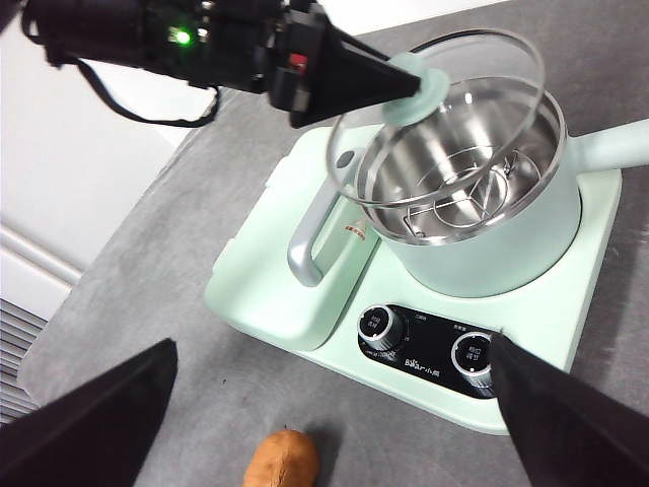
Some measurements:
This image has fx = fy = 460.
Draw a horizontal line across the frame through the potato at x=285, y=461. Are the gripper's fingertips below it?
no
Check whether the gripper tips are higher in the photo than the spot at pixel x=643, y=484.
yes
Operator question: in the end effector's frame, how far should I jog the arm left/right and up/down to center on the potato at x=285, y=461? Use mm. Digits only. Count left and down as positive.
(39, 233)
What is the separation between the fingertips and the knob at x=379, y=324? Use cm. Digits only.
25.0
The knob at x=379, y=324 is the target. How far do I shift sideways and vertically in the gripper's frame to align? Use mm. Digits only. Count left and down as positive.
(-37, 123)
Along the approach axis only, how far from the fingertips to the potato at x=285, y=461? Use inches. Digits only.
7.2
